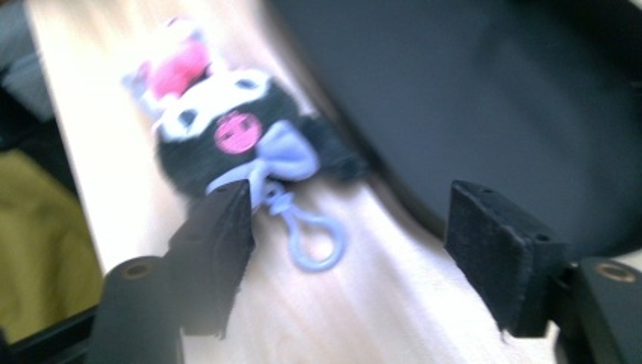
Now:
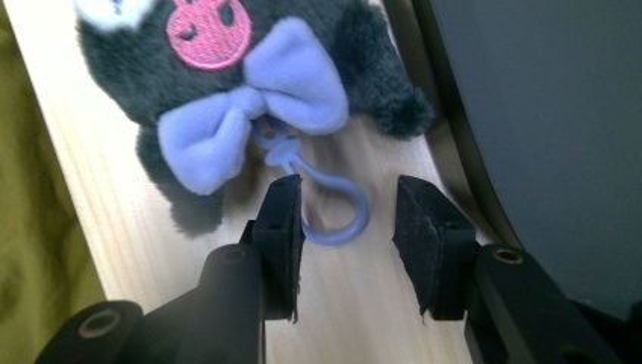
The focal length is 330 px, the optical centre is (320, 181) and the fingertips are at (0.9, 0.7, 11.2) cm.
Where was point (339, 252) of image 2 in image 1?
[327, 277]
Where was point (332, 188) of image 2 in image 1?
[315, 225]
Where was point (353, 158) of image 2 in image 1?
[325, 207]
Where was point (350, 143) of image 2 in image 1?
[321, 199]
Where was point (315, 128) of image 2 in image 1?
[299, 174]
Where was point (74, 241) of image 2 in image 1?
out of view
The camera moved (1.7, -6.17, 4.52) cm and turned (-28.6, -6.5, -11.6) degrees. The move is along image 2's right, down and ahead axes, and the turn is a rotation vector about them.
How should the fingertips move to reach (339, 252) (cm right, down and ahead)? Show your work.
Match in image 1: (327, 277)
Lens distortion: small
Corrected for the turn = (327, 277) rotated by (28.6, 6.5, 11.6) degrees = (362, 113)
Disparity in y = 113 - 252 = -139 px
Pixels from centre = 113 - 181 = -68 px
Depth = (focal length * move down - pixels from centre * move ahead) / disparity = (330 * (-6.17) - (-68) * 4.52) / (-139) = (-2036.1 - (-307.36)) / (-139) = -1728.74 / (-139) = 12.4 cm
Right of the camera = (x - centre x) * depth / focal length = (339 - 320) * 12.4 / 330 = 0.7 cm
Down from the camera = (y - centre y) * depth / focal length = (252 - 181) * 12.4 / 330 = 2.7 cm
From the fingertips = (right, down, depth) - fingertips = (0.7, 2.7, 12.4) - (0.9, 0.7, 11.2) = (-0.2, 2.0, 1.2) cm
Between the fingers? no
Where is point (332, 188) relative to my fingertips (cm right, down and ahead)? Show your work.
Match in image 1: (315, 225)
Lens distortion: small
Corrected for the turn = (315, 225) rotated by (28.6, 6.5, 11.6) degrees = (362, 57)
Disparity in y = 57 - 188 = -131 px
Pixels from centre = 57 - 181 = -124 px
Depth = (focal length * move down - pixels from centre * move ahead) / disparity = (330 * (-6.17) - (-124) * 4.52) / (-131) = (-2036.1 - (-560.48)) / (-131) = -1475.62 / (-131) = 11.3 cm
Right of the camera = (x - centre x) * depth / focal length = (332 - 320) * 11.3 / 330 = 0.4 cm
Down from the camera = (y - centre y) * depth / focal length = (188 - 181) * 11.3 / 330 = 0.2 cm
From the fingertips = (right, down, depth) - fingertips = (0.4, 0.2, 11.3) - (0.9, 0.7, 11.2) = (-0.5, -0.5, 0.1) cm
Between the fingers? yes
